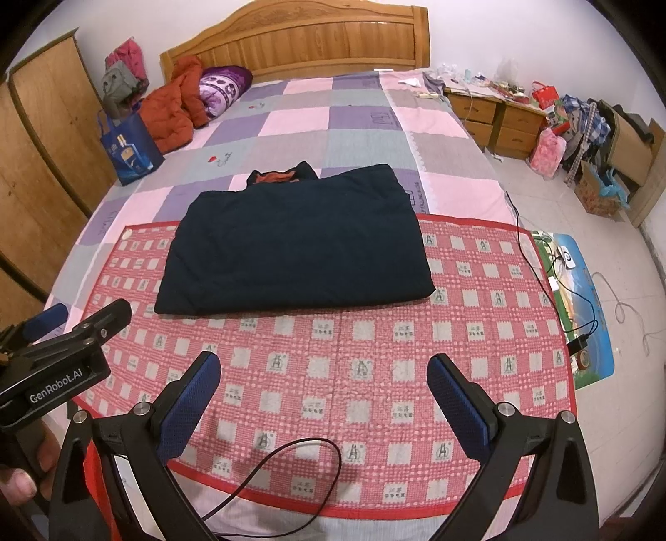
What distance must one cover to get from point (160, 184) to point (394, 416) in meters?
1.203

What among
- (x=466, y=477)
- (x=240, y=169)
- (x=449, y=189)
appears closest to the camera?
(x=466, y=477)

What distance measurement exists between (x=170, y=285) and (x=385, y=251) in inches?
20.02

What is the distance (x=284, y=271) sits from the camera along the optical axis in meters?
0.517

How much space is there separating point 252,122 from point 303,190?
0.812 m

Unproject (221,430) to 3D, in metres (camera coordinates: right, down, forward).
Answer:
(-0.201, 0.286, 0.389)

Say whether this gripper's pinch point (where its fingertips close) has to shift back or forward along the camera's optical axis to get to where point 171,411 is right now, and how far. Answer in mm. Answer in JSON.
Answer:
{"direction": "back", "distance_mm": 64}

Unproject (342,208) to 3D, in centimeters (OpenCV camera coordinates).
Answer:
(3.5, -16.8, 58.6)

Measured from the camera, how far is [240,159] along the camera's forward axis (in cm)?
89.5

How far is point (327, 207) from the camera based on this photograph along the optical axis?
59.0 centimetres

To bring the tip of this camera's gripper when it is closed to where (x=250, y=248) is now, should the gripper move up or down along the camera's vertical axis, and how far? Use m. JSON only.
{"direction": "up", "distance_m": 0.106}

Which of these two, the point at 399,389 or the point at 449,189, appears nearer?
the point at 399,389

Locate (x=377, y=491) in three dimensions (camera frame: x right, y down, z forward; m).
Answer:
(0.085, 0.364, 0.317)

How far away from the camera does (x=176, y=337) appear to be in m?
0.503

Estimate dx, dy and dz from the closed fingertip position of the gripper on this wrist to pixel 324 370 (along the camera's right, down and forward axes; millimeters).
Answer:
(-7, 130, 316)

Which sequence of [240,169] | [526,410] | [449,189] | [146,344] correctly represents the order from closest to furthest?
[526,410] < [146,344] < [449,189] < [240,169]

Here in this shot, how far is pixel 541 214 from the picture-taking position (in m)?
1.203

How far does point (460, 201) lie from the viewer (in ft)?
2.214

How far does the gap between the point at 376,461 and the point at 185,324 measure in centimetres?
49.1

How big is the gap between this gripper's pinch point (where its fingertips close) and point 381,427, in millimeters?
347

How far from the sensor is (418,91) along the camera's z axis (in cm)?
117.4

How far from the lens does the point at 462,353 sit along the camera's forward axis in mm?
451

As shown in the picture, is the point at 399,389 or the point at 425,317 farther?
the point at 425,317

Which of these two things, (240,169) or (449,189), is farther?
(240,169)

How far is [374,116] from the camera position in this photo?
39.10 inches

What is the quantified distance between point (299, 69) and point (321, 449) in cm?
203.4

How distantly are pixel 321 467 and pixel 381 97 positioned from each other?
157.1cm
